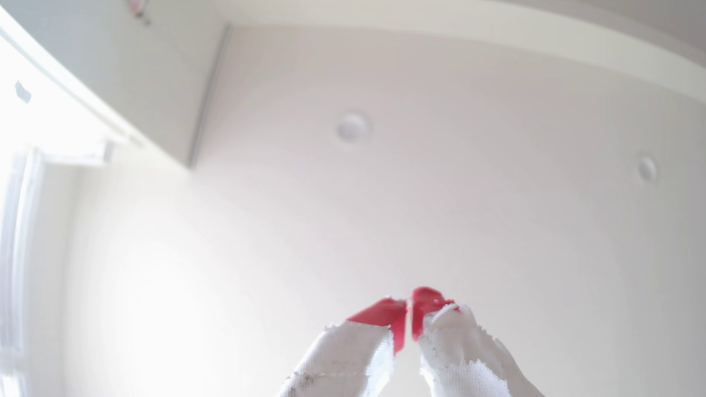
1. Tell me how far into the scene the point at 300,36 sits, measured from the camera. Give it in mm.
Around 765 mm.
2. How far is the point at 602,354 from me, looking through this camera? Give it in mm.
Around 619 mm.
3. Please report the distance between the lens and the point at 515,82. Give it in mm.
Around 724 mm.
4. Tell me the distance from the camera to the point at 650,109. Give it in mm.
Around 701 mm.
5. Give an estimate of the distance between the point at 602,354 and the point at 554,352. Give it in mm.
Around 100 mm.
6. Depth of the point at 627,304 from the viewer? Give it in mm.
Around 633 mm.
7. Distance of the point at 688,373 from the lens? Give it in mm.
Around 588 mm.
